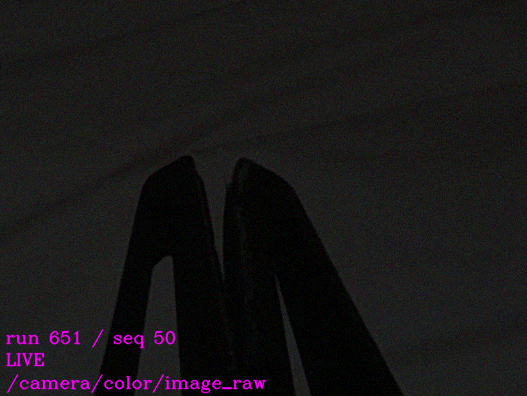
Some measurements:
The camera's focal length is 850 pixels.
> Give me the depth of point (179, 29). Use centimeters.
44.1
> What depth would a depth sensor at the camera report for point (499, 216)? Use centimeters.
37.7
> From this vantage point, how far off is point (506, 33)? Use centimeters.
48.6
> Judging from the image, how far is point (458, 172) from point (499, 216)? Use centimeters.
2.6
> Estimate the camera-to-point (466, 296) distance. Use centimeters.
35.5
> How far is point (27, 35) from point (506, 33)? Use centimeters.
26.1
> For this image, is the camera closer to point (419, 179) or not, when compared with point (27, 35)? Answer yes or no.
yes
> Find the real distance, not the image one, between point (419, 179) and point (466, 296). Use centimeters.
5.6
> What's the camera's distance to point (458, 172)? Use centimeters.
38.7
